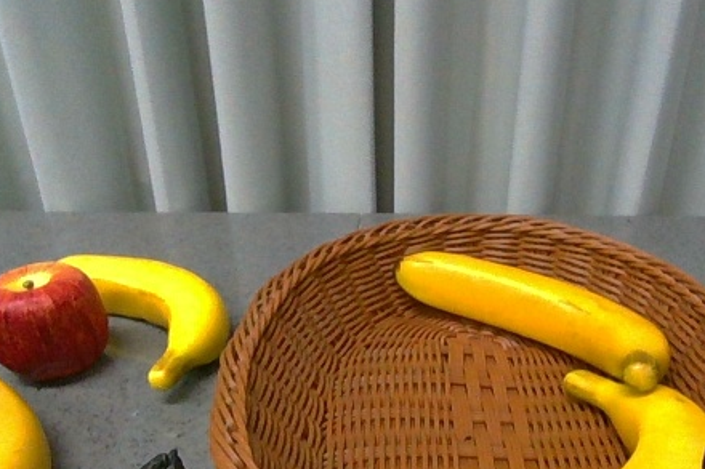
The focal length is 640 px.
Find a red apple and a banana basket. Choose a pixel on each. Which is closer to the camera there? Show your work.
Red apple: at (40, 314), depth ≈ 36.5 cm
Banana basket: at (396, 437), depth ≈ 33.0 cm
Compare the depths: 33.0 < 36.5
Closer to the camera: banana basket
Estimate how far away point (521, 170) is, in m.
0.641
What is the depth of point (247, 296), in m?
0.497
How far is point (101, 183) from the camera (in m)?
0.674
